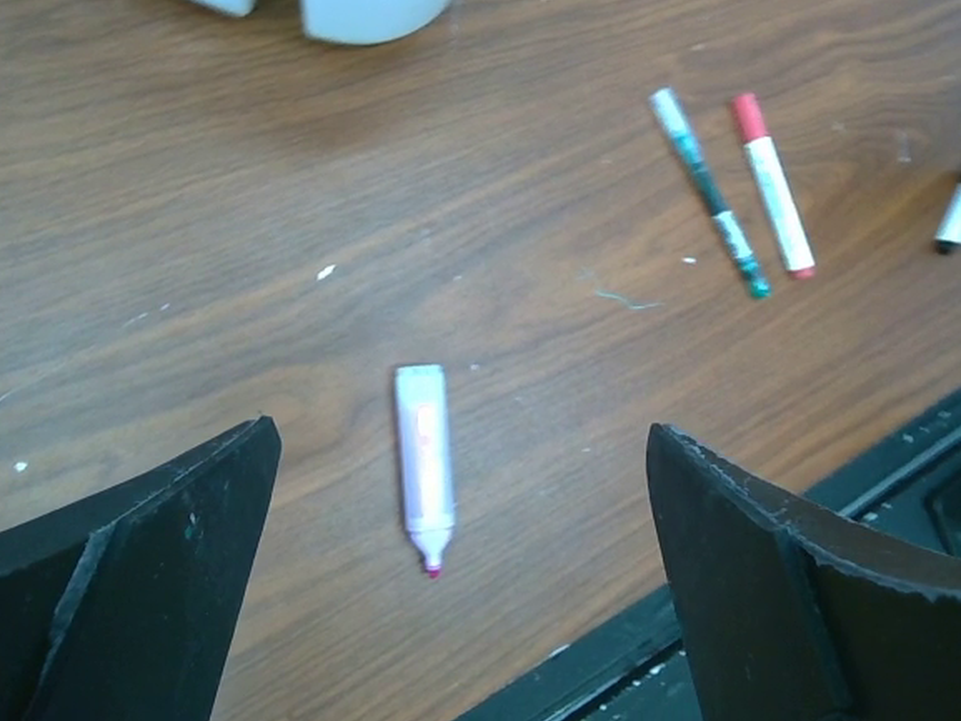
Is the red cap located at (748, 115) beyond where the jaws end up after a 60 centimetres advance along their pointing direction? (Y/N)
N
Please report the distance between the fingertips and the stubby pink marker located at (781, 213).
33.5 centimetres
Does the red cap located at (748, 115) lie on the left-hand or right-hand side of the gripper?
right
